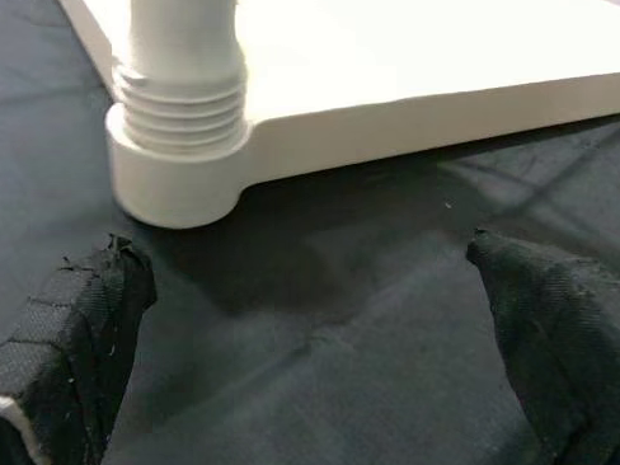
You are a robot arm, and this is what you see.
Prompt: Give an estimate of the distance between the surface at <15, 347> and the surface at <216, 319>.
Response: Somewhere around 4.4 inches.

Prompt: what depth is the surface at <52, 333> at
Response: Somewhere near 2.6 inches.

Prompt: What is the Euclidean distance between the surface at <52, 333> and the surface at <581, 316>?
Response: I'd say 2.9 inches.

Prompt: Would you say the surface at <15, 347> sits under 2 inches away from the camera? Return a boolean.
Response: false

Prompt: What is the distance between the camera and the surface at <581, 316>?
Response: It's 2.9 inches away.

